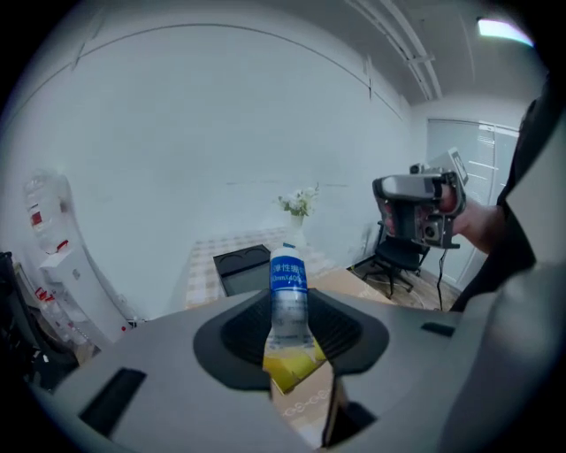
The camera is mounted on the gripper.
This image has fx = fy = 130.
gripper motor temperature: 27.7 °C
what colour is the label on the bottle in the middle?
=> blue with white writing
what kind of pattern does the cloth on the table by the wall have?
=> a checked pattern
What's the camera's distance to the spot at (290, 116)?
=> 0.710 m
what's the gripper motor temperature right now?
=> the gripper motor is at 27.7 °C.
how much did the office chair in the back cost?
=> i can't tell what the chair cost from a photo.
